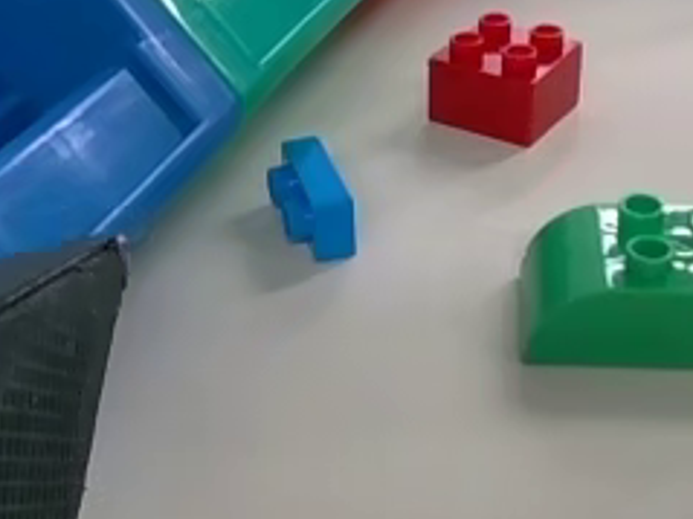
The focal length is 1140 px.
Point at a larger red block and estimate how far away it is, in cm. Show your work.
Pixel: (505, 88)
Edge pixels: (429, 62), (577, 93)
Size in the image = √((577 - 429)² + (93 - 62)²) = 151 px
Physical size ≈ 4.2 cm
Distance = focal length × physical size / size in the image = 1140 × 4.2 / 151 = 31.7 cm
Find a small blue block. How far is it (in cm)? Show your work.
Pixel: (311, 198)
Edge pixels: (281, 215), (345, 188)
Size in the image = √((345 - 281)² + (215 - 188)²) = 69 px
Physical size ≈ 1.7 cm
Distance = focal length × physical size / size in the image = 1140 × 1.7 / 69 = 28.1 cm
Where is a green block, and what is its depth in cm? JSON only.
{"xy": [648, 285], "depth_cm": 22.1}
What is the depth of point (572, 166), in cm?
29.6
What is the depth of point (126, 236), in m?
0.220
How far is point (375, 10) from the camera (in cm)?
38.7
